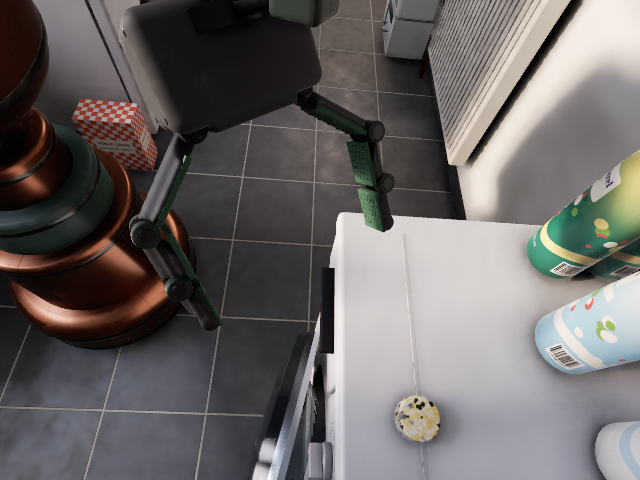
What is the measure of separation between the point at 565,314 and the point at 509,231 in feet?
0.480

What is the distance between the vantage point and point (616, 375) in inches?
16.53

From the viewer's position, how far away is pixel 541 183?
1034mm

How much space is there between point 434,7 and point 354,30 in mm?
490

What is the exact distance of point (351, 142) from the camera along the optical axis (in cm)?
27.9

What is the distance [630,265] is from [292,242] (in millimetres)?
1104

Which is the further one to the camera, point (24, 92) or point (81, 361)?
point (81, 361)

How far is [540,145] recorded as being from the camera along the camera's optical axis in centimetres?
104.9

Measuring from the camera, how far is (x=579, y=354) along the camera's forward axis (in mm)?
370

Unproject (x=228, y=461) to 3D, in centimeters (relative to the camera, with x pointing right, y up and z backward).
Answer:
(-26.4, -63.9, -107.8)

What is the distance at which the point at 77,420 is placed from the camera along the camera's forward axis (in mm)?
1093

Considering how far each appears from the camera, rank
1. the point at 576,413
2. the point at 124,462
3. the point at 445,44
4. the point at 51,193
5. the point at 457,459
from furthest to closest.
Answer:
the point at 445,44 → the point at 124,462 → the point at 51,193 → the point at 576,413 → the point at 457,459

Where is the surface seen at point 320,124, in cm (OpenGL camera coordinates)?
(0.2, 54.0, -174.6)

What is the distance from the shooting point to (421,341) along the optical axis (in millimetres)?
419

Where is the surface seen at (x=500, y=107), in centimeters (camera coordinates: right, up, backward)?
(58.0, 42.6, -120.1)

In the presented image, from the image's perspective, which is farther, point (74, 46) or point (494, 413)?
point (74, 46)

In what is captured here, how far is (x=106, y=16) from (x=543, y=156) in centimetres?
135.1

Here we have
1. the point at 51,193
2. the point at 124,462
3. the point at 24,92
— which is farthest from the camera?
the point at 124,462

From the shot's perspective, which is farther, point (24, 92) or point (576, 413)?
point (24, 92)

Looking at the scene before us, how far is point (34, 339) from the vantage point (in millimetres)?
1189

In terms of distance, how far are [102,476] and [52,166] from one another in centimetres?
85.2

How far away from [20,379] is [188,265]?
128.8cm

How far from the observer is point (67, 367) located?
3.800 ft
